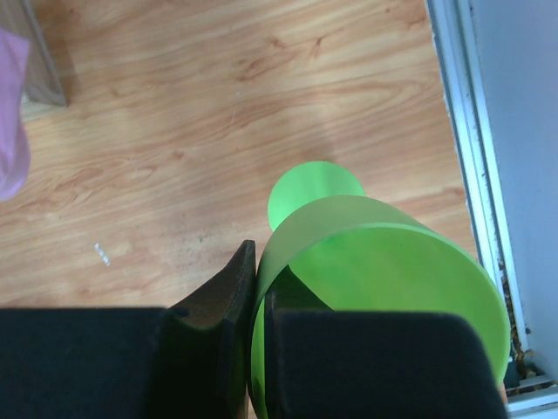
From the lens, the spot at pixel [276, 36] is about 31.2 centimeters away.
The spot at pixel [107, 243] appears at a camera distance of 35.5 centimeters.
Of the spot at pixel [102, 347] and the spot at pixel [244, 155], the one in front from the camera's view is the spot at pixel [102, 347].
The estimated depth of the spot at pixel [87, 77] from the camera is 32.3 centimeters.
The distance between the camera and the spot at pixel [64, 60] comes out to 32.1 centimeters.
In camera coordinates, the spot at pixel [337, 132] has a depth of 32.8 centimeters.
